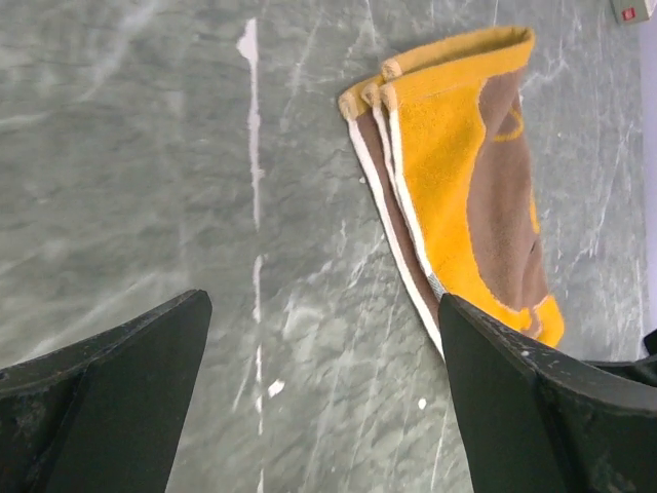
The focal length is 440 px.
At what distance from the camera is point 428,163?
0.258 meters

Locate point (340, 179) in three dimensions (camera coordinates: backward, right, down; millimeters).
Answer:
(-242, 7, -37)

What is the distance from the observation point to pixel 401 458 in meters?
0.265

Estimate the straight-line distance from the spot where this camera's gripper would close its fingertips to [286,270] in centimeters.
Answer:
7.2

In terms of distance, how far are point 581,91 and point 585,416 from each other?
1.636 ft

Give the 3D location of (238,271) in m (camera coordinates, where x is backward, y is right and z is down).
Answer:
(-0.203, -0.041, 0.011)

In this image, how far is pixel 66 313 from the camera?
0.523 ft

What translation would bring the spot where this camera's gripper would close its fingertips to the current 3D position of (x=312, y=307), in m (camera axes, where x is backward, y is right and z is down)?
(-0.079, -0.006, 0.013)

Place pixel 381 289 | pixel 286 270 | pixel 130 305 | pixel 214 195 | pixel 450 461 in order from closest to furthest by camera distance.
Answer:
pixel 130 305 < pixel 214 195 < pixel 286 270 < pixel 381 289 < pixel 450 461

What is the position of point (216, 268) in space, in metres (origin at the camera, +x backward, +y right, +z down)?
(-0.195, -0.049, 0.010)

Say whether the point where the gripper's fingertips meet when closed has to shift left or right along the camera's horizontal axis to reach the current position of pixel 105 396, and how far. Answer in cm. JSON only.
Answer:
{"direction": "left", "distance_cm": 4.2}

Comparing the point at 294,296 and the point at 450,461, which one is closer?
the point at 294,296

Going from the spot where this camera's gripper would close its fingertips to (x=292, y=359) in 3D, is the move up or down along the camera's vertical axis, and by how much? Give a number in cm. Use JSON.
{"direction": "down", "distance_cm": 3.8}

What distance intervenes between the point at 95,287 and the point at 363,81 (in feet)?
0.556

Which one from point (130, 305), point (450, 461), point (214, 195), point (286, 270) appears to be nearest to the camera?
point (130, 305)

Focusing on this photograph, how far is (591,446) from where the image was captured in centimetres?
5.9

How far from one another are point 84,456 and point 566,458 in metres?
0.082

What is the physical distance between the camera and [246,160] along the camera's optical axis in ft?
0.680

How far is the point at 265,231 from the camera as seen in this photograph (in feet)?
0.696

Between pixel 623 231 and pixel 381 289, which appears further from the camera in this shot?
pixel 623 231

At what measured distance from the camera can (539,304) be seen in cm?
33.5

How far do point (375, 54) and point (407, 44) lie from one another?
33 millimetres

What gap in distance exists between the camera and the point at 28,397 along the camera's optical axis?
6.6 centimetres

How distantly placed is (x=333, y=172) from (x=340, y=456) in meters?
0.152

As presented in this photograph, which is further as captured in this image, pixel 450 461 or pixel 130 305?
pixel 450 461

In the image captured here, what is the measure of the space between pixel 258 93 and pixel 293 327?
11.4 centimetres

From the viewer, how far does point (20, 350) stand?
5.93 inches
